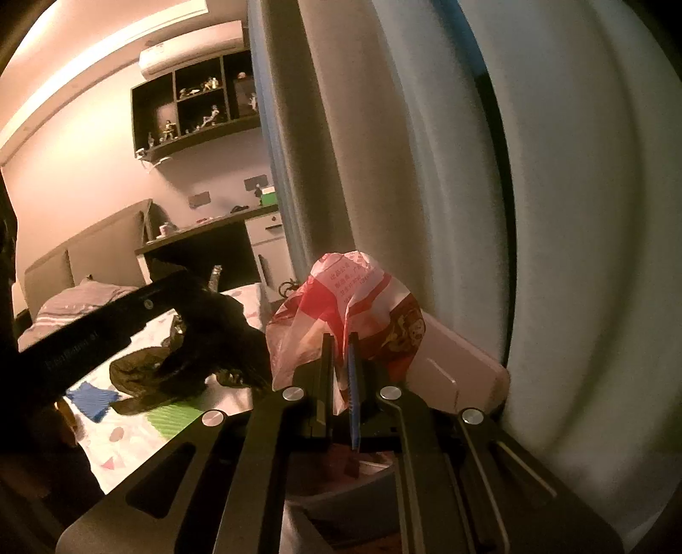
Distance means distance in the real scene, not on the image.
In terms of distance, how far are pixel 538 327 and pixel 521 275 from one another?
0.127ft

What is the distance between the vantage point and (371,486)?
13.8 centimetres

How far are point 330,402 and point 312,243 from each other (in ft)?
1.31

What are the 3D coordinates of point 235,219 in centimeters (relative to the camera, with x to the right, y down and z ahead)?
(-56.9, -32.8, 134.4)

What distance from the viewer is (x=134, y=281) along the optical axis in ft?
4.67

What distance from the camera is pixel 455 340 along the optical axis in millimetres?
261

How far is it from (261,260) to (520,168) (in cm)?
142.6

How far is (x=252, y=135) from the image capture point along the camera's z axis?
169.3 cm

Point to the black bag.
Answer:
(213,337)

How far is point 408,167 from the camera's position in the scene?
29.6cm

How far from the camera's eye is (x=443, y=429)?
2.78 inches

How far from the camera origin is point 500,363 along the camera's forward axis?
8.32 inches

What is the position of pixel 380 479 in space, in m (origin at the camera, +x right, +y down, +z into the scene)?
(0.027, 0.134, 0.138)

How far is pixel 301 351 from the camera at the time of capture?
0.435 feet

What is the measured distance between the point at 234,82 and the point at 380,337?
6.497 ft

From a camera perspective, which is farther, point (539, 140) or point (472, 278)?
point (472, 278)

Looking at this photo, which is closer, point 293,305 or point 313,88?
point 293,305

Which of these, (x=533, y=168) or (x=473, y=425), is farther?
(x=533, y=168)
